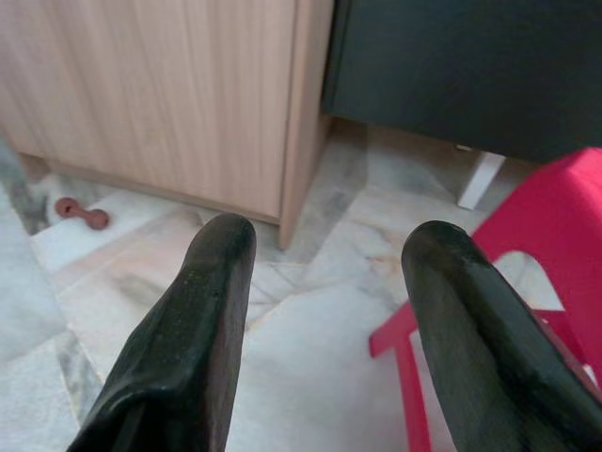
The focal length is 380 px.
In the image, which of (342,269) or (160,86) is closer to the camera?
(160,86)

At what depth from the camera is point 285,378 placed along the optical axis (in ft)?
1.960

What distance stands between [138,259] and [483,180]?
720 millimetres

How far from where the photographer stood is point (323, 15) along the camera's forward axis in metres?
0.496

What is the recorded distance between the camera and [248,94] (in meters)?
0.512

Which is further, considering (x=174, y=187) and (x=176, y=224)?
(x=176, y=224)

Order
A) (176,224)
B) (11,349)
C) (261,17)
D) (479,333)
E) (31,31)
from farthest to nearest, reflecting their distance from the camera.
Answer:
(176,224) > (11,349) > (31,31) > (261,17) > (479,333)

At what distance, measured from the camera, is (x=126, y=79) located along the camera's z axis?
1.784 feet

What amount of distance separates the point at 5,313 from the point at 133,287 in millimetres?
198

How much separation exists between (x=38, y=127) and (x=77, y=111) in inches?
4.61

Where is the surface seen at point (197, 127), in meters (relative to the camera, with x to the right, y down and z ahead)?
(-0.161, -0.148, 0.577)

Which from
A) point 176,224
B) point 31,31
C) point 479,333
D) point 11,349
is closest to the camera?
point 479,333

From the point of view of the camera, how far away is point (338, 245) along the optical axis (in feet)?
2.560

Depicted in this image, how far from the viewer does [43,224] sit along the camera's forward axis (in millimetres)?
739

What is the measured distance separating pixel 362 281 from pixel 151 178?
43.8 centimetres

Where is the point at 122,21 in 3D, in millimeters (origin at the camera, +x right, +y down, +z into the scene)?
(-228, -258, 477)

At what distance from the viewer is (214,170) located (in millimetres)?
639

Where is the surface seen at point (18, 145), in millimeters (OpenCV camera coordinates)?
(-546, -152, 723)

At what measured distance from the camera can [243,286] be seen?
9.3 cm

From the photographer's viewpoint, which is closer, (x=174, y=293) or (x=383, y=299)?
(x=174, y=293)

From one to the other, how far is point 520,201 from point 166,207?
67.3cm

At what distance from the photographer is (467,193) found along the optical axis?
84.2 centimetres

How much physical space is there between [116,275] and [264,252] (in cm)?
27.3
